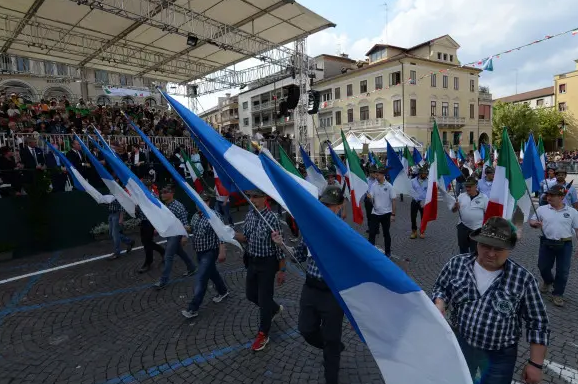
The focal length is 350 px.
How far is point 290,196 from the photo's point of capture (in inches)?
101

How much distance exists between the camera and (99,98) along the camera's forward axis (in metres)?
28.7

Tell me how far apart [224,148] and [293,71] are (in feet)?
47.6

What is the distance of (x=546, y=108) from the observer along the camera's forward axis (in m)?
47.3

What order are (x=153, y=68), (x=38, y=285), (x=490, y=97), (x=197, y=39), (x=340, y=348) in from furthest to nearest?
(x=490, y=97) → (x=153, y=68) → (x=197, y=39) → (x=38, y=285) → (x=340, y=348)

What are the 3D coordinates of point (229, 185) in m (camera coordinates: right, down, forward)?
(-0.84, -0.10, 4.93)

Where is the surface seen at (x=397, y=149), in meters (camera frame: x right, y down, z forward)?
(7.05, -2.77, 22.44)

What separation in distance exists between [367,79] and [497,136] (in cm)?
2181

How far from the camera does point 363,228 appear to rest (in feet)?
33.5

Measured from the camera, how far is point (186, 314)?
5019mm

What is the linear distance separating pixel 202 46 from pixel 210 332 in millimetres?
15373

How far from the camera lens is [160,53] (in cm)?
1755

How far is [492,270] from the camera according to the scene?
2.32 meters

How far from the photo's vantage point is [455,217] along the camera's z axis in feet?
36.6

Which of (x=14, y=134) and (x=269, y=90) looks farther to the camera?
(x=269, y=90)

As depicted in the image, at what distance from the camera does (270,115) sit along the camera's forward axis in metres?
54.1

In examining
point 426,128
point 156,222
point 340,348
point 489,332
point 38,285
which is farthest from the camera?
point 426,128

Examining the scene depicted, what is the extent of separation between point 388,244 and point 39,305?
6.28 m

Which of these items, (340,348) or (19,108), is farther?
(19,108)

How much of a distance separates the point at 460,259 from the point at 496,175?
379cm

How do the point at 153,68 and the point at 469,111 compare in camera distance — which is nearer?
the point at 153,68

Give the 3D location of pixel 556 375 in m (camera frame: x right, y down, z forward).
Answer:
(2.65, 1.81, 3.45)

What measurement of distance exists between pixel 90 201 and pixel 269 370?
8400mm
